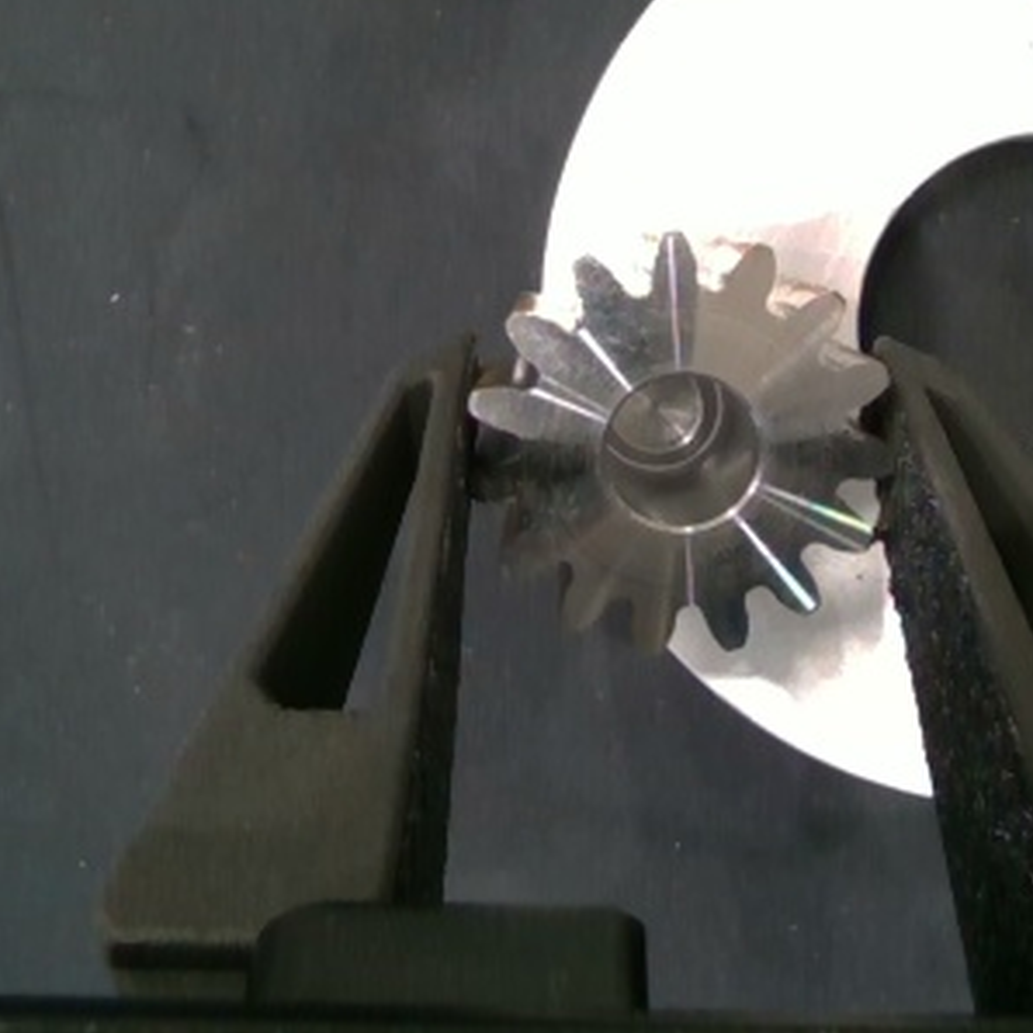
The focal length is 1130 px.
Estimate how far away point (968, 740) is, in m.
0.09
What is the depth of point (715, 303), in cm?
11.6
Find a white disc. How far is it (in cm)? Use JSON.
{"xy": [847, 50], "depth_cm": 15.2}
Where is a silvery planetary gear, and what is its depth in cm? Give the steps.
Location: (681, 407)
Edges: (679, 237), (679, 608)
Span in the image = 608 - 237 = 371 px
Physical span ≈ 3.9 cm
Depth = focal length * physical span / span in the image = 1130 * 3.9 / 371 = 11.9 cm
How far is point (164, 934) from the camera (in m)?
0.07
